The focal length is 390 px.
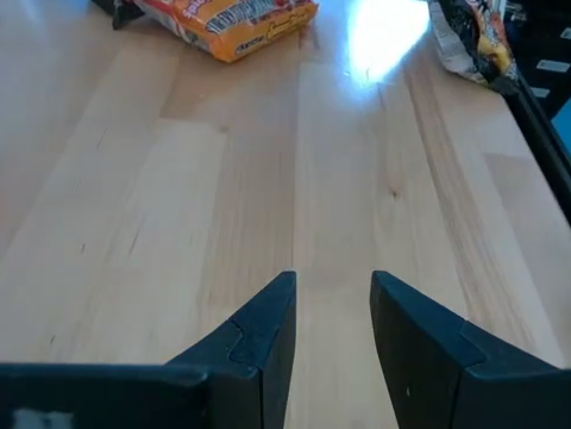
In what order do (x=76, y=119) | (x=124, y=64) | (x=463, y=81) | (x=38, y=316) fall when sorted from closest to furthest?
1. (x=38, y=316)
2. (x=76, y=119)
3. (x=124, y=64)
4. (x=463, y=81)

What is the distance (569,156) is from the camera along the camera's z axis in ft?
0.961

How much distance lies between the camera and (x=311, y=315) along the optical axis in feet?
0.631

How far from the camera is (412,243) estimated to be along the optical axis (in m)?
0.227

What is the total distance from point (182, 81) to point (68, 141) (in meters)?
0.093

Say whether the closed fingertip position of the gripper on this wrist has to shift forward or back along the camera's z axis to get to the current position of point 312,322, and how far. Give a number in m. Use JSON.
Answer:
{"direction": "forward", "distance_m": 0.081}

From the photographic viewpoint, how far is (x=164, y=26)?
331 millimetres

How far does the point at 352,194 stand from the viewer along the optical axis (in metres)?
0.244

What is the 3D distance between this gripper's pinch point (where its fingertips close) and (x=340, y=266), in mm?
104

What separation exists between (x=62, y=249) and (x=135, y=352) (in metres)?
0.067

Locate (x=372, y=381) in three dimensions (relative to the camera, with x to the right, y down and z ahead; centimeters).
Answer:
(4.1, 7.8, 17.6)

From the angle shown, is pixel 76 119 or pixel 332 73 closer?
pixel 76 119

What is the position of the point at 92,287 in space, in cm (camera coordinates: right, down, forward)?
(-9.2, 3.5, 18.6)

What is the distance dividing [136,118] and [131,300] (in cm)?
13.1

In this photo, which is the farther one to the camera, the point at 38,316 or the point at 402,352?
the point at 38,316

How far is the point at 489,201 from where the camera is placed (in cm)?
25.7

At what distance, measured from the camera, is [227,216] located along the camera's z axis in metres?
0.221

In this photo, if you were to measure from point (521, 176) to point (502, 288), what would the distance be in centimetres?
10.6

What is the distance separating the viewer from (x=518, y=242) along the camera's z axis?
0.239 m

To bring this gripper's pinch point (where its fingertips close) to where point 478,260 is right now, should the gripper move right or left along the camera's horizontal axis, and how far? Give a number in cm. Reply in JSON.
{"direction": "right", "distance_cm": 10.3}

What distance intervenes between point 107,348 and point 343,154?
182mm

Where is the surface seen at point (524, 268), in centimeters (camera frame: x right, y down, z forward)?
(14.4, 3.3, 22.7)

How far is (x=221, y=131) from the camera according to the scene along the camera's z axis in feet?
0.862

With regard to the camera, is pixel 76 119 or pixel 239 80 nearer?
pixel 76 119

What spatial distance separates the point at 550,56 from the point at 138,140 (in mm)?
567

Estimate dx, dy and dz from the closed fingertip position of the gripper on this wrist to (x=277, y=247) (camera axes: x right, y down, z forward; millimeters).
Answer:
(-17, -2, 105)

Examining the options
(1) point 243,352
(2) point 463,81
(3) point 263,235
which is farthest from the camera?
(2) point 463,81
